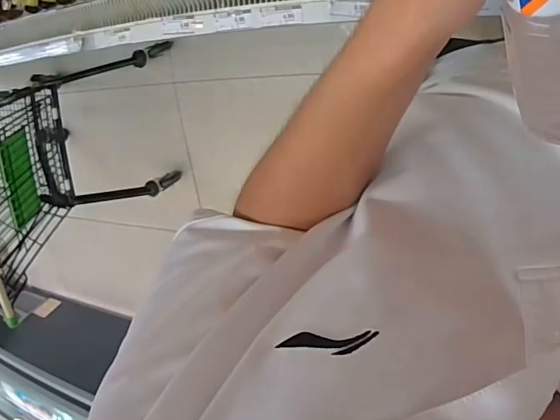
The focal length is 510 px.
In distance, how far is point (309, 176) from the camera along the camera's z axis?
0.286m

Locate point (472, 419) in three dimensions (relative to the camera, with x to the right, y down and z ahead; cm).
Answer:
(5.7, 7.0, 14.7)

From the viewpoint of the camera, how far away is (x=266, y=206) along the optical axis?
32.5 cm

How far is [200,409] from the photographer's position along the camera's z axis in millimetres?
203

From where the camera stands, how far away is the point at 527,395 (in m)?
0.150

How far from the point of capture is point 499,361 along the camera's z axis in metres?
0.186

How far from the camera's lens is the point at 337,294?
23.2 cm

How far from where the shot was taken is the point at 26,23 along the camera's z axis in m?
1.246

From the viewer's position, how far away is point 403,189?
0.926ft

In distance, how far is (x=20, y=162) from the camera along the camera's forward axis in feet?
4.396
